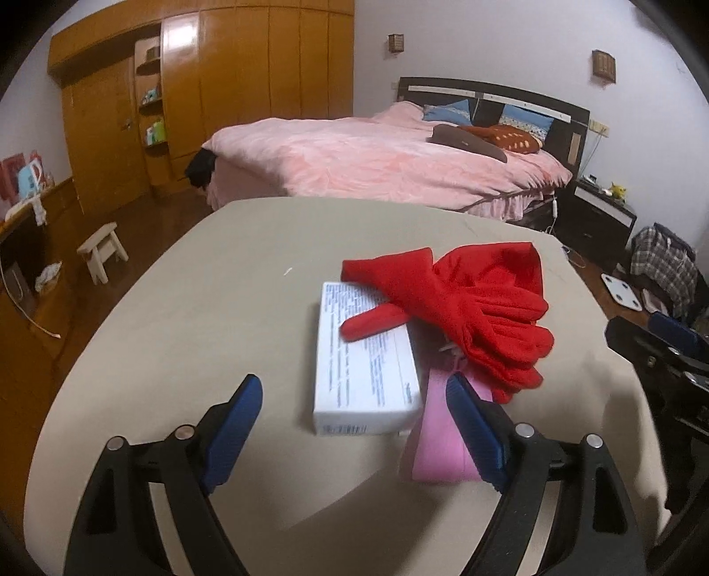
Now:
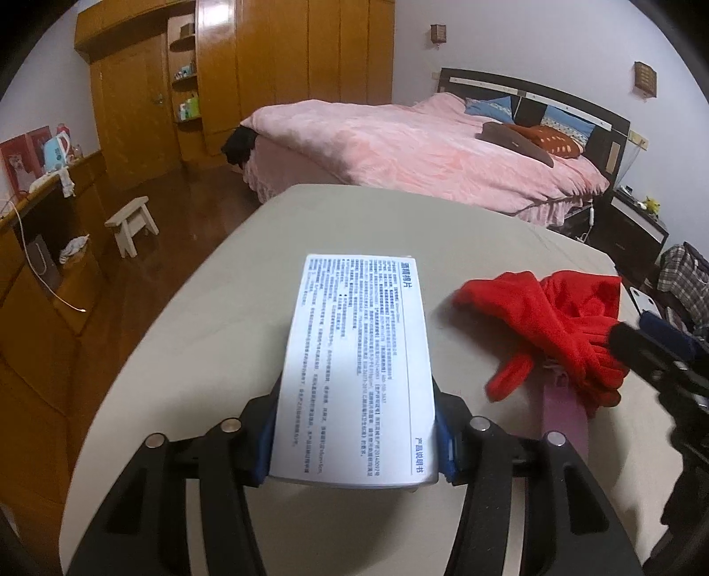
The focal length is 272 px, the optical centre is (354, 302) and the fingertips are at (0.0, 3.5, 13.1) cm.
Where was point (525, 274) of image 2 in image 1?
[420, 251]
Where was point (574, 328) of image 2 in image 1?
[462, 295]
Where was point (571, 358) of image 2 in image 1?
[450, 323]
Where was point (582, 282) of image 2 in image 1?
[481, 252]
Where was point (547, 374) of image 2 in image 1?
[444, 356]
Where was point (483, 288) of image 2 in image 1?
[358, 265]
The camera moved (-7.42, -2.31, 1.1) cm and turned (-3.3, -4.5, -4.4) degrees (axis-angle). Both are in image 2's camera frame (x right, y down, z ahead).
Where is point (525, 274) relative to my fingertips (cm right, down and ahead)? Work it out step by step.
Same point in image 1: (420, 251)
Lens distortion: too large to triangulate
Estimated depth ≈ 19.8 cm
Right of the camera ≈ 14.6 cm
Down from the camera ≈ -2.4 cm
From the fingertips = (right, down, depth) - fingertips = (14.6, -2.4, 19.8) - (0.0, 3.5, 13.1) = (14.6, -5.9, 6.7) cm
Would the fingertips close on that exact spot? no
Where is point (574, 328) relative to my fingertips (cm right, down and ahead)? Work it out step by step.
Same point in image 1: (462, 295)
Lens distortion: too large to triangulate
Estimated depth ≈ 14.7 cm
Right of the camera ≈ 15.8 cm
Down from the camera ≈ 1.9 cm
From the fingertips = (right, down, depth) - fingertips = (15.8, 1.9, 14.7) - (0.0, 3.5, 13.1) = (15.8, -1.6, 1.6) cm
Would the fingertips close on that exact spot? no
